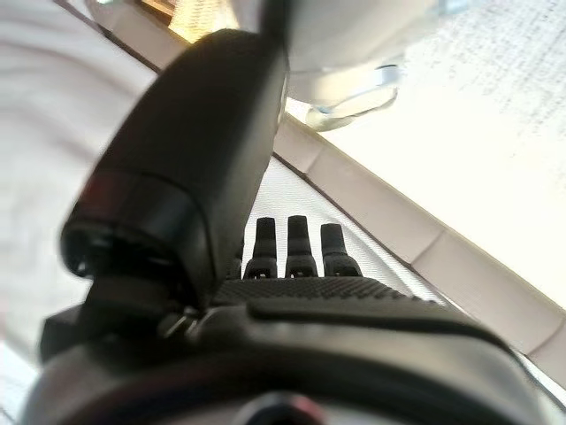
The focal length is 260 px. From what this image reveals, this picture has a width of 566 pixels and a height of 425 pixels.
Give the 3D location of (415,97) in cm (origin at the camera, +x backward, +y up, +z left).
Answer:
(-52.3, 22.0, -30.0)

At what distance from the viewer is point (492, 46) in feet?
1.519

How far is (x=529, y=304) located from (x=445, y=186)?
9.78 inches

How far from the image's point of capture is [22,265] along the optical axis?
14.54 inches

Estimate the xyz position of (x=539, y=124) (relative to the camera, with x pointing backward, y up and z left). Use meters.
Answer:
(-0.470, 0.154, -0.497)

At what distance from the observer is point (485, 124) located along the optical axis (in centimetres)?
49.8

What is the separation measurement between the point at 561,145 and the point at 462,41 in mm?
258

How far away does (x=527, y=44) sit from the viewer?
1.460 ft

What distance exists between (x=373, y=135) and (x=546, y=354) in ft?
1.644

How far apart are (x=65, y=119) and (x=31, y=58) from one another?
145 mm

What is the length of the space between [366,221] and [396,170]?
152 mm

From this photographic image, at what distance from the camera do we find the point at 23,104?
0.406 metres

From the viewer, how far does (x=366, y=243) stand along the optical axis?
17.58 inches

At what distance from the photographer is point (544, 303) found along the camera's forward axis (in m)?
0.457

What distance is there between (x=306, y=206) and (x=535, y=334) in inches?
18.21

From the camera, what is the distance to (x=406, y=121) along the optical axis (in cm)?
53.9

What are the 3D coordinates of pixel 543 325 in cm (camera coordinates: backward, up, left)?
(-45.5, -20.1, -49.3)

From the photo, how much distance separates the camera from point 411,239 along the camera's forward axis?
19.24 inches
